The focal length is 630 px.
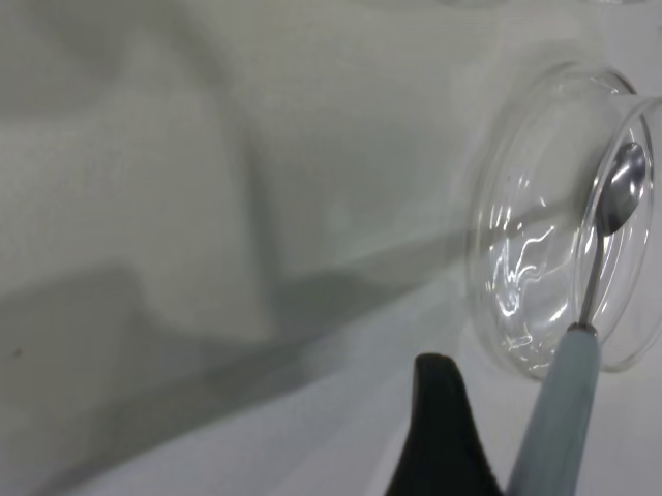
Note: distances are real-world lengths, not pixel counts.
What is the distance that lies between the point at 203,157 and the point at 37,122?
27 millimetres

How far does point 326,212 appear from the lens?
0.131m

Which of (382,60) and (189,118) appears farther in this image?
(382,60)

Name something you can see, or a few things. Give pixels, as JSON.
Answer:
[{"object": "pale handle", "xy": [558, 424]}]

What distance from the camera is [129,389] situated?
0.108 meters

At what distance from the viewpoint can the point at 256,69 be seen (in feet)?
0.370

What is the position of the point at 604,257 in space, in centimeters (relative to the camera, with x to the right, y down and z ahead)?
(8.9, 0.1, 21.4)

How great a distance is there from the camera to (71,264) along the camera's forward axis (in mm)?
97

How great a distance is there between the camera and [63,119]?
0.303 ft

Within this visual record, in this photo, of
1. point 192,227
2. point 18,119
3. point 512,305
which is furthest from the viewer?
point 512,305

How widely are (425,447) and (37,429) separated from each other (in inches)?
2.33

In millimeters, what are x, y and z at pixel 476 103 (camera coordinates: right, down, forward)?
(34, -38, 157)

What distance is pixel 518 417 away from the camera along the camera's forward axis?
0.203m

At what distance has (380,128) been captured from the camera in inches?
5.37

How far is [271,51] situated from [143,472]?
0.257ft

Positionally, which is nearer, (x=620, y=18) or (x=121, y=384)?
(x=121, y=384)

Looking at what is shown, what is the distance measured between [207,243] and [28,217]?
3.0 centimetres

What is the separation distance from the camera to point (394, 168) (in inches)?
5.59
